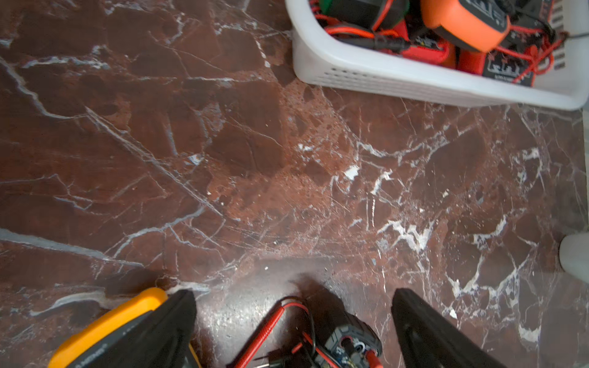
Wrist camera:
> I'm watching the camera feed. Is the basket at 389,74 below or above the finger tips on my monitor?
above
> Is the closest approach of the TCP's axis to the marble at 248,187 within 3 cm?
nope
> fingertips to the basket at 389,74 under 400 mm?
yep
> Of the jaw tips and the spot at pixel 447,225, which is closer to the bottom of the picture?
the jaw tips
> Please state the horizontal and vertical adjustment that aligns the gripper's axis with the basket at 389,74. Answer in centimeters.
right 6.6 cm and up 8.6 cm
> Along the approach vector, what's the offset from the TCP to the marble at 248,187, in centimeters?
12.5 cm
